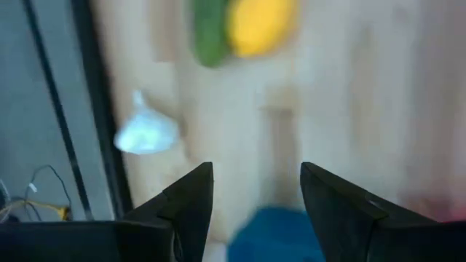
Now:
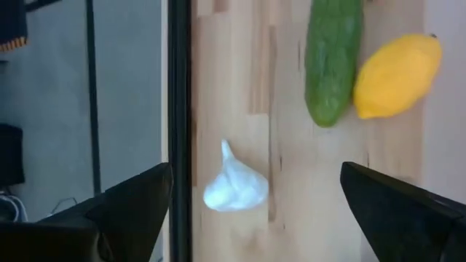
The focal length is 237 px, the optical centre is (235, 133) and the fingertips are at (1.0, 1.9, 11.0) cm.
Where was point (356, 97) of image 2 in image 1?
[231, 38]
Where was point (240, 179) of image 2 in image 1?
[145, 123]
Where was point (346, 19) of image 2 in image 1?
out of view
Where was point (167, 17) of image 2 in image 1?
out of view
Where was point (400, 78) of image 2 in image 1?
[256, 17]
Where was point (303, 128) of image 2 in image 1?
[200, 71]
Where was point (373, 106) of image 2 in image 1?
[245, 45]
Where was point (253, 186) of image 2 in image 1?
[157, 128]
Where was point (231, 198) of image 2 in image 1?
[139, 140]
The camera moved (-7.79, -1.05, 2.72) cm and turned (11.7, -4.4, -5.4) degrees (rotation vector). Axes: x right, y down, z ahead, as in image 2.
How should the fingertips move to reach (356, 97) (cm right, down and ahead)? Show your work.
In image 1: (231, 38)
Lens distortion: small
Without the rotation = (231, 38) rotated by (-11.7, 4.4, 5.4) degrees = (255, 91)
Disparity in x = 255 - 356 = -101 px
Pixels from centre = 255 - 235 = 20 px
Depth = (focal length * move right - pixels from centre * move ahead) / disparity = (237 * (-7.79) - 20 * 2.72) / (-101) = (-1846.23 - 54.4) / (-101) = -1900.63 / (-101) = 18.8 cm
Right of the camera = (x - centre x) * depth / focal length = (356 - 235) * 18.8 / 237 = 9.6 cm
Down from the camera = (y - centre y) * depth / focal length = (97 - 133) * 18.8 / 237 = -2.9 cm
From the fingertips = (right, down, depth) - fingertips = (9.6, -2.9, 18.8) - (1.0, 1.9, 11.0) = (8.6, -4.8, 7.8) cm
Is that point where the fingertips would close? no
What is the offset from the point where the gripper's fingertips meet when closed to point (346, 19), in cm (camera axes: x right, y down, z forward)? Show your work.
In image 1: out of view, so can't triangulate
Depth by eye ≈ 18.0 cm
Right of the camera ≈ 8.5 cm
Down from the camera ≈ -8.8 cm
From the fingertips = (right, down, depth) - fingertips = (8.5, -8.8, 18.0) - (1.0, 1.9, 11.0) = (7.5, -10.7, 7.0) cm
Is that point where the fingertips would close? no
